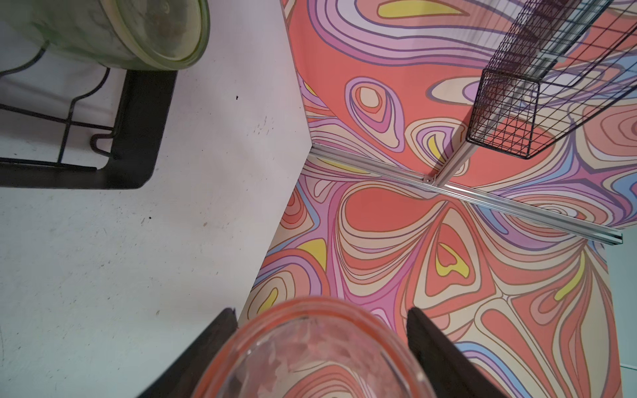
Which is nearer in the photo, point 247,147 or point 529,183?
point 247,147

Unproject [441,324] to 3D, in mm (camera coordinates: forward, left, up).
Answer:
(603, -327, -327)

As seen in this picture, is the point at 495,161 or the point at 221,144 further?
the point at 495,161

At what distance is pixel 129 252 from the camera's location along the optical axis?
26.7 cm

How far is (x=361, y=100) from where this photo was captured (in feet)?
1.948

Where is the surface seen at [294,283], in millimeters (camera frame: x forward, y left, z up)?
(685, 81, -251)

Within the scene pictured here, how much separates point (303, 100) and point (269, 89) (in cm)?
22.5

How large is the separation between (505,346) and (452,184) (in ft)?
1.417

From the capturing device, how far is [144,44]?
4.93 inches

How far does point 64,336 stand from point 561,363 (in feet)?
3.117

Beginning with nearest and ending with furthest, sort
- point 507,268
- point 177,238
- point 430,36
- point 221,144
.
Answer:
point 177,238 < point 221,144 < point 430,36 < point 507,268

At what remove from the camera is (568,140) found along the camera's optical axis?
0.482m

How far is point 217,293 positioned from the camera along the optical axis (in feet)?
1.549

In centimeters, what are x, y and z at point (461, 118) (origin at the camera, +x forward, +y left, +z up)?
(53.3, -33.8, 17.4)

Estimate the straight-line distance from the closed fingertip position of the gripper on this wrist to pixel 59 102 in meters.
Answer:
0.237

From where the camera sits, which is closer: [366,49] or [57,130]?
[57,130]

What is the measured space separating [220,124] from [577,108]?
65.6 cm

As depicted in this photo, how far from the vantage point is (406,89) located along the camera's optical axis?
521mm

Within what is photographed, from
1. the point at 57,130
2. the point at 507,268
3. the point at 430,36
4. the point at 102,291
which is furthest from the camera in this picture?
the point at 507,268

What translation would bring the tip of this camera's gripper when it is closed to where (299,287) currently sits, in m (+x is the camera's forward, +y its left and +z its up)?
(0.584, 0.064, -0.210)

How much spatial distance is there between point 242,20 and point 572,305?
98.4cm

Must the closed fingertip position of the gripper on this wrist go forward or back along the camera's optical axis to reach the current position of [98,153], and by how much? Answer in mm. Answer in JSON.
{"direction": "forward", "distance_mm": 109}

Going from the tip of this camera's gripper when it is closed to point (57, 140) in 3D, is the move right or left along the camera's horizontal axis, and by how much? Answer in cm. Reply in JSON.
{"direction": "left", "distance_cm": 20.3}

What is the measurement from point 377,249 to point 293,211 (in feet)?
1.000

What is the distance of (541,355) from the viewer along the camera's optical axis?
55.8 centimetres

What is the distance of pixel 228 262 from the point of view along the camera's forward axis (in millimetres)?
480

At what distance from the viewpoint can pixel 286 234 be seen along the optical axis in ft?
2.458
